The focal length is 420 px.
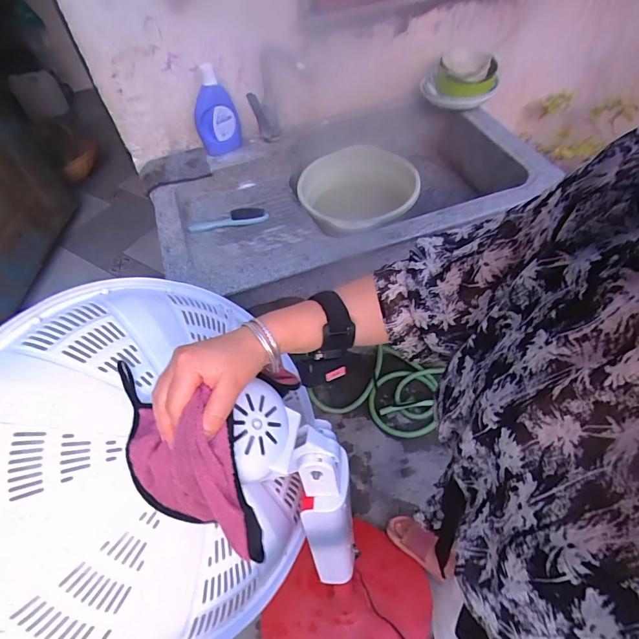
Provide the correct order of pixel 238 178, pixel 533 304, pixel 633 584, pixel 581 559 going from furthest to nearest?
1. pixel 238 178
2. pixel 533 304
3. pixel 581 559
4. pixel 633 584

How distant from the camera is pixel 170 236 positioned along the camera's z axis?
2.912ft

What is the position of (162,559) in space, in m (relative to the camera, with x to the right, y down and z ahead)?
(-0.165, 0.252, 0.438)

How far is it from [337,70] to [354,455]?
1117mm

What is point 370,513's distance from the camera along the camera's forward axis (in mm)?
1247

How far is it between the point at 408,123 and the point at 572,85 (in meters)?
0.521

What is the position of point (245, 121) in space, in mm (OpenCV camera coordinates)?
(-181, -486, 1019)

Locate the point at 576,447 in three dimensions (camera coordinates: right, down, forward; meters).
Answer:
(0.165, 0.082, 0.267)

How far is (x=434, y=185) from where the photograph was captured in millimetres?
1132

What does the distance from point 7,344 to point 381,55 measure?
3.301 ft

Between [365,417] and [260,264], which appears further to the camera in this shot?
[365,417]

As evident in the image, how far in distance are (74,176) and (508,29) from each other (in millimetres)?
1892

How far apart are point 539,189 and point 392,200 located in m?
0.351

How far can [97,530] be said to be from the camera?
41.6 cm

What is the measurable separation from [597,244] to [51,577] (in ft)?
1.800

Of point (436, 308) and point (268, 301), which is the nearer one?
point (436, 308)

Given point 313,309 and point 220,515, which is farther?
point 313,309

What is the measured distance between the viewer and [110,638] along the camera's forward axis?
42.8 cm

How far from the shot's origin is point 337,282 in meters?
0.883

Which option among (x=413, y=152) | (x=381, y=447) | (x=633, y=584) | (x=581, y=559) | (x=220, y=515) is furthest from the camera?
(x=381, y=447)

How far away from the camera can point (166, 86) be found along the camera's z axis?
3.164 ft

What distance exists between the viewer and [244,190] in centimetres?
105.5

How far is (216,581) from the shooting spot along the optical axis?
0.483m
